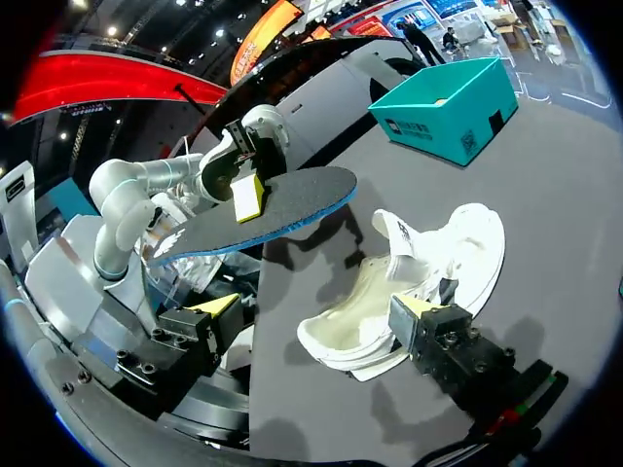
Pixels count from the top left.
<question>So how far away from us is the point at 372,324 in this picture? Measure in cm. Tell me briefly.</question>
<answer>In this image, the depth of the point at 372,324 is roughly 23.2 cm.</answer>
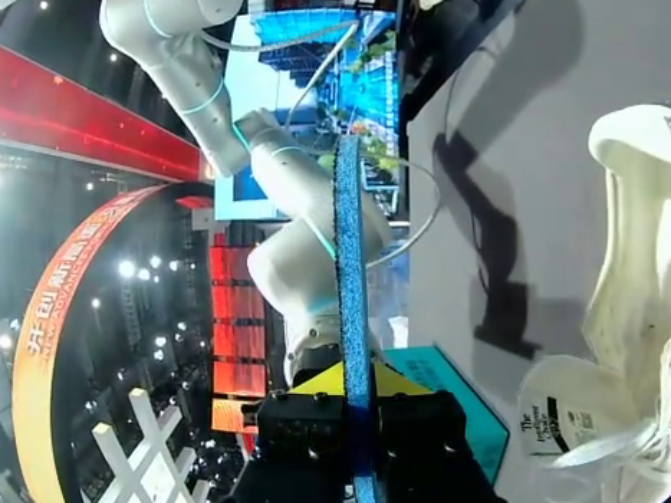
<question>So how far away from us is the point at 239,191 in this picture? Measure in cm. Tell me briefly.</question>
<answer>In this image, the depth of the point at 239,191 is roughly 221.7 cm.</answer>
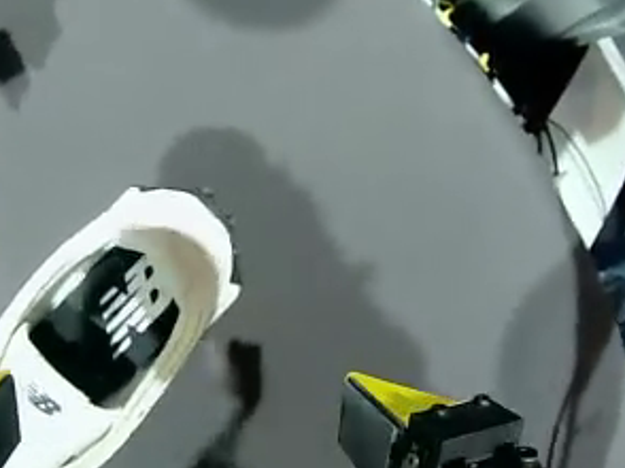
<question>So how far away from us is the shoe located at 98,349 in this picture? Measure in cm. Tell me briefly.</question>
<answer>In this image, the depth of the shoe located at 98,349 is roughly 21.8 cm.</answer>
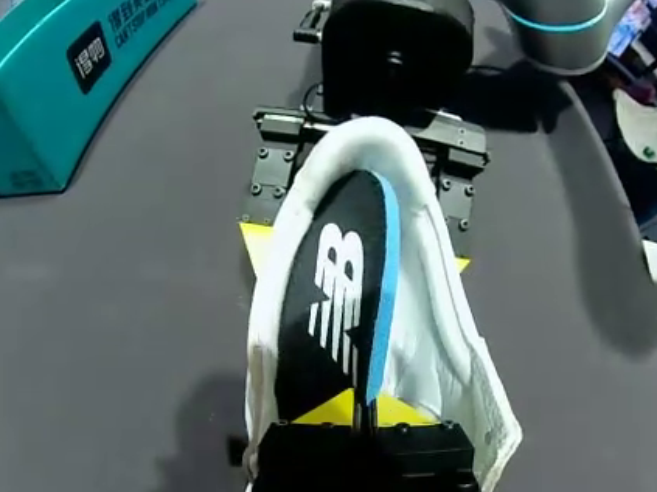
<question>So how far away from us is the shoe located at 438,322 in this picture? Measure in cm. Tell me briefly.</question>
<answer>In this image, the depth of the shoe located at 438,322 is roughly 11.3 cm.</answer>
